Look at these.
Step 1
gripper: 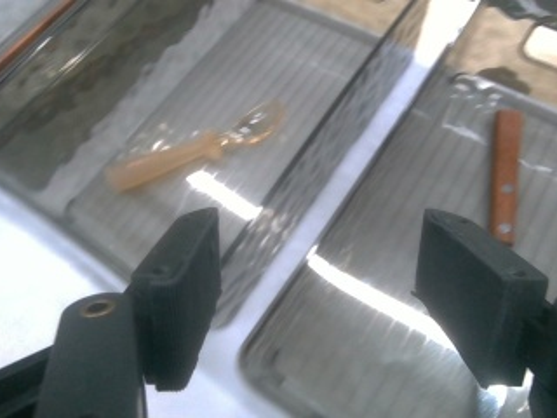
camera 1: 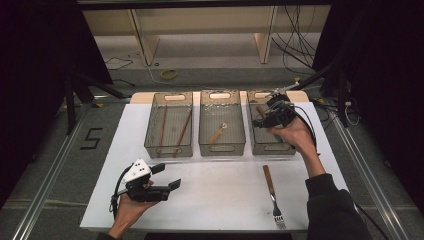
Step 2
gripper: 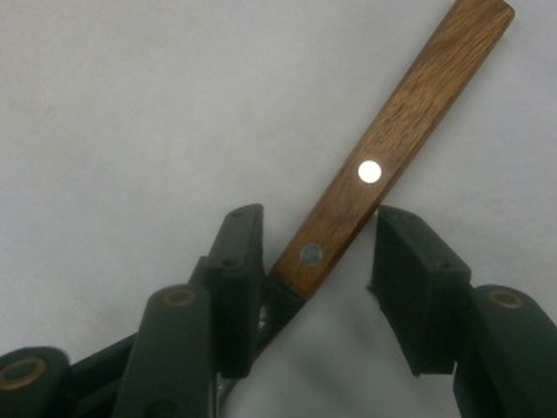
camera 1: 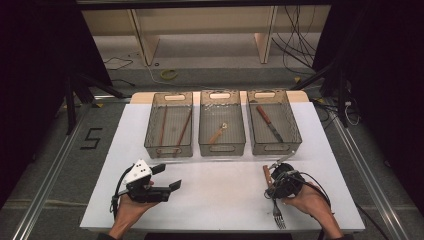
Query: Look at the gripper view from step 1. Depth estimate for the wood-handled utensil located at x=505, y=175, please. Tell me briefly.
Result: Somewhere near 23.7 centimetres.
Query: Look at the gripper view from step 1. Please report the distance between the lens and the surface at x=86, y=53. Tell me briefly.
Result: Roughly 25.2 centimetres.
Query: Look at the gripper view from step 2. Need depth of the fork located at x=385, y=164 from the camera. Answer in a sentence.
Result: That's 10.1 centimetres.
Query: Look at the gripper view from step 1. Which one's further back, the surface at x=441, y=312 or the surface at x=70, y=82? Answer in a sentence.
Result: I think the surface at x=70, y=82.
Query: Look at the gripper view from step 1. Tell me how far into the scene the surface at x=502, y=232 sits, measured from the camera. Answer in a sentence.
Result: The camera is 22.2 centimetres from the surface at x=502, y=232.
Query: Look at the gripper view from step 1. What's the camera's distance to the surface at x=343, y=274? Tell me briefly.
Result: Around 23.4 centimetres.
